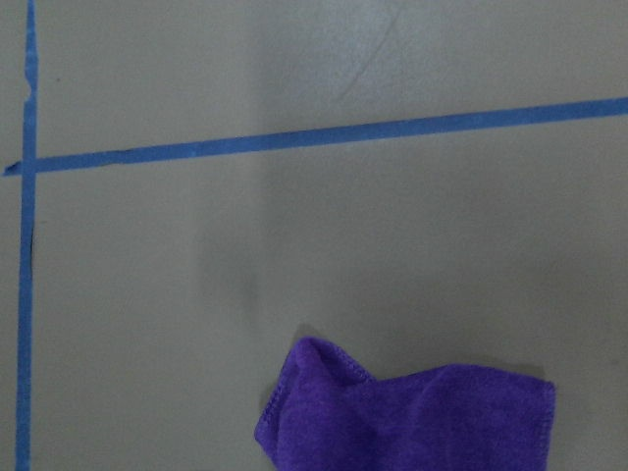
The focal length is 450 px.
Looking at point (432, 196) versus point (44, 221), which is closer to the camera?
point (432, 196)

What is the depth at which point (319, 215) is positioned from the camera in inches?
10.38

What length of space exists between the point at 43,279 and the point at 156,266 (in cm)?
7.5

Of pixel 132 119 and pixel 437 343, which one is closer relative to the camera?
pixel 437 343

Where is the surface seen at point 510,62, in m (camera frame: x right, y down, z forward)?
(0.111, -0.098, 0.258)

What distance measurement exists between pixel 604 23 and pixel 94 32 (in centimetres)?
31.1

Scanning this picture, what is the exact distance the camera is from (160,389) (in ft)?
0.87

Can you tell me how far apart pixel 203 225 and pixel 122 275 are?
0.194ft

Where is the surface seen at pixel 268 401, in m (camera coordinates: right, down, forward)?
(-0.026, 0.093, 0.252)

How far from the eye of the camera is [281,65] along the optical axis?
27.6 centimetres

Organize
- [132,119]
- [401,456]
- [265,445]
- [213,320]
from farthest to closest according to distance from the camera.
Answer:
[132,119]
[213,320]
[265,445]
[401,456]

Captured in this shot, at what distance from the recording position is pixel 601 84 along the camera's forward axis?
25.0 centimetres

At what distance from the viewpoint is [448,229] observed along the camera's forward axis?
253 mm

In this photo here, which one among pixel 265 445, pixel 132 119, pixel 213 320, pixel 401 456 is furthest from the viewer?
pixel 132 119

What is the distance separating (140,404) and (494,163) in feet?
0.81

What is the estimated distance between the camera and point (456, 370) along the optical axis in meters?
0.23

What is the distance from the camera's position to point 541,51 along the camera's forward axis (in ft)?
0.84

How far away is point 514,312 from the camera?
0.802 feet

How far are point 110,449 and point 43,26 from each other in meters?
0.28

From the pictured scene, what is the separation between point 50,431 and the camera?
0.27 meters

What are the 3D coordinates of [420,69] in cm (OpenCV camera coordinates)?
(6.1, -9.6, 26.5)

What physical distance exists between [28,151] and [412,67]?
0.815 feet
